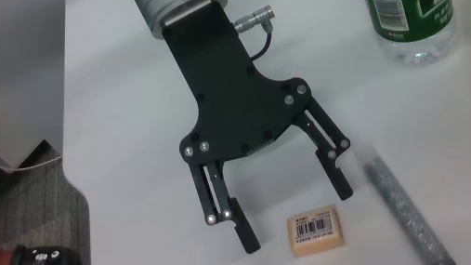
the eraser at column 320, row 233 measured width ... 0.033 m
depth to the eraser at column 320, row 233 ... 0.344 m
